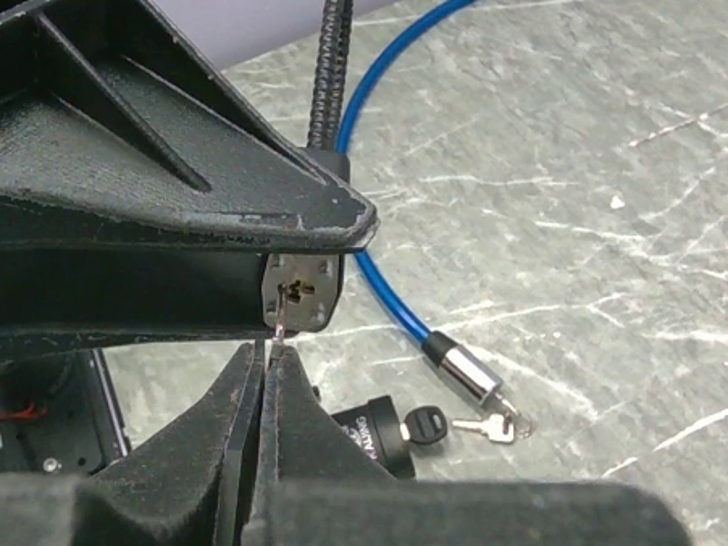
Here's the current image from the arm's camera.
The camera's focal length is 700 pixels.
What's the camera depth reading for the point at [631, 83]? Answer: About 67.1 centimetres
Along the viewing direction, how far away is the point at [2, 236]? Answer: About 12.1 centimetres
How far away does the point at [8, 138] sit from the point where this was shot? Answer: About 13.0 centimetres
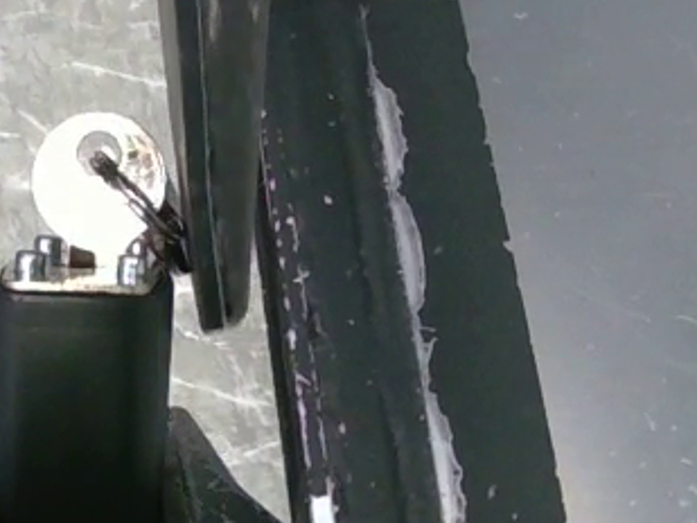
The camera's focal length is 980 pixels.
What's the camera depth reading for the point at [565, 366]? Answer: About 50.4 centimetres
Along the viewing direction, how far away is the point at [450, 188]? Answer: About 52.4 centimetres
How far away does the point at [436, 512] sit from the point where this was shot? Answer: About 47.7 centimetres
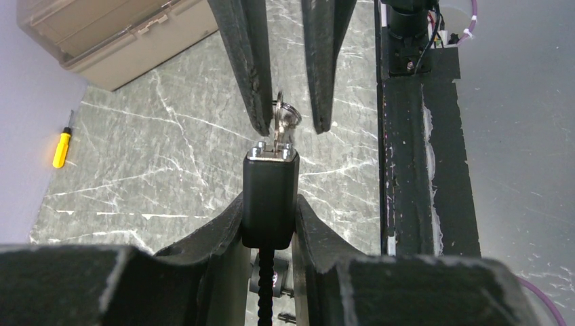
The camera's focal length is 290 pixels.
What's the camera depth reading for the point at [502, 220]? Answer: About 39.3 centimetres
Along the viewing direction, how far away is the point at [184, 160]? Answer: About 57.4 centimetres
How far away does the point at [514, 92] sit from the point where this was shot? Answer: About 45.0 centimetres
